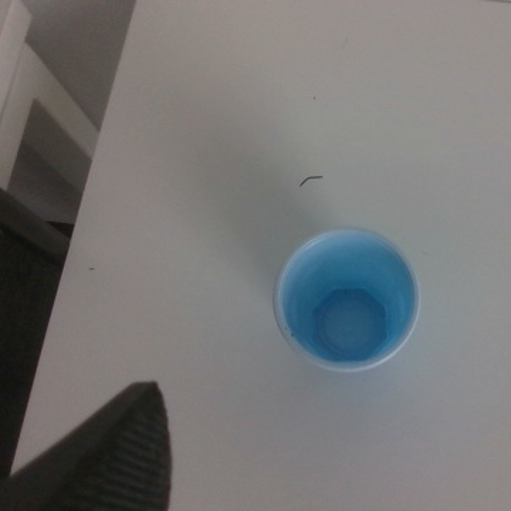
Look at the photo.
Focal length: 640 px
**Question:** What's the left-right separation from the fingertips to the cup, in inches? Just the number. Positive means right.
**Answer:** -0.2

**Question:** How far forward until the jaws are level with the cup, in inches? Just the number.
**Answer:** 10.2

